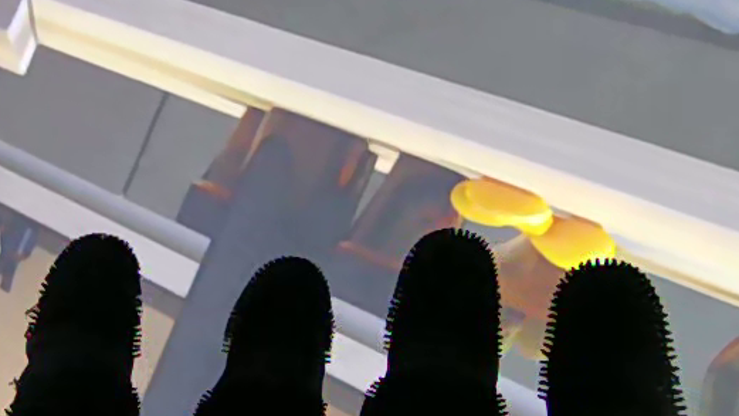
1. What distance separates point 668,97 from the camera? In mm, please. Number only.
492
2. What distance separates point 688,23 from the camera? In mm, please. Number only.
492
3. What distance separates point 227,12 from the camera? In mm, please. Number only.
559
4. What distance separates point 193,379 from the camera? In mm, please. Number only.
517
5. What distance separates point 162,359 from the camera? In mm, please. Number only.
525
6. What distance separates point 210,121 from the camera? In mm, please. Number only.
545
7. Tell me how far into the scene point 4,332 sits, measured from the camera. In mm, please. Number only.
561
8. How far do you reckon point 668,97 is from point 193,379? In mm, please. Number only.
342
